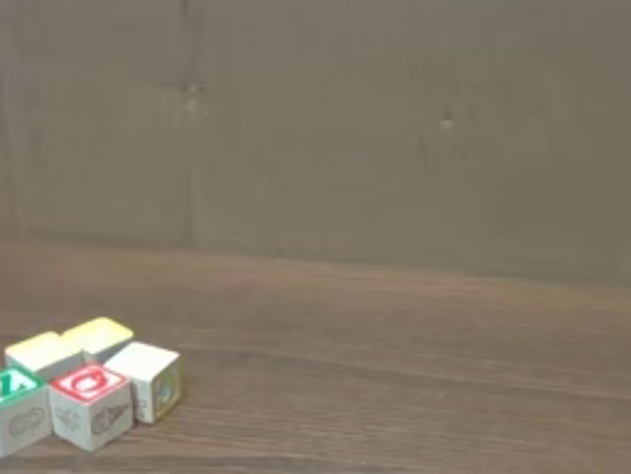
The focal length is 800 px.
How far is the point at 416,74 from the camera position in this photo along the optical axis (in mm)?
576

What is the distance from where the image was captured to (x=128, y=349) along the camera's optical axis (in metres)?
0.442

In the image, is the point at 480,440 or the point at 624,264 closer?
the point at 480,440

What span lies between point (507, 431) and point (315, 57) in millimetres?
300

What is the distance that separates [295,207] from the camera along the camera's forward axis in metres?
0.627

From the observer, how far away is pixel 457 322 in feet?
1.792

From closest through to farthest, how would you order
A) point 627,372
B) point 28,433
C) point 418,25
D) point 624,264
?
point 28,433, point 627,372, point 418,25, point 624,264

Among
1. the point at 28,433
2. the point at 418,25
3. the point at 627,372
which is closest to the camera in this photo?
the point at 28,433

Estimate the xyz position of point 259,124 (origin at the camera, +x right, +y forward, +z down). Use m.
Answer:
(-0.041, 0.607, -0.084)

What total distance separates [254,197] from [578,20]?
269mm

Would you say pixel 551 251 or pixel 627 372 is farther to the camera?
pixel 551 251

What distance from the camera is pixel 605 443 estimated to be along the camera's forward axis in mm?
421

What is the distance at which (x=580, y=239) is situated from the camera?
0.600 metres

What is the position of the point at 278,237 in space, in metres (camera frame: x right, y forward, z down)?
(-0.028, 0.638, 0.001)

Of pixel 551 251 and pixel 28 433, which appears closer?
pixel 28 433

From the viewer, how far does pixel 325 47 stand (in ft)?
1.902

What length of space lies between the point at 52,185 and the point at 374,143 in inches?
10.28

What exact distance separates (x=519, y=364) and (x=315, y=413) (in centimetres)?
14.1

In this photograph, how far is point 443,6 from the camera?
0.557m

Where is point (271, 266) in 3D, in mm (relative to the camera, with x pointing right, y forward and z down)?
(-33, 625, 23)

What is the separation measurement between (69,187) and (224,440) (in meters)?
0.313

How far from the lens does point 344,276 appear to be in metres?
0.610

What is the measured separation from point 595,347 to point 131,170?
1.221ft
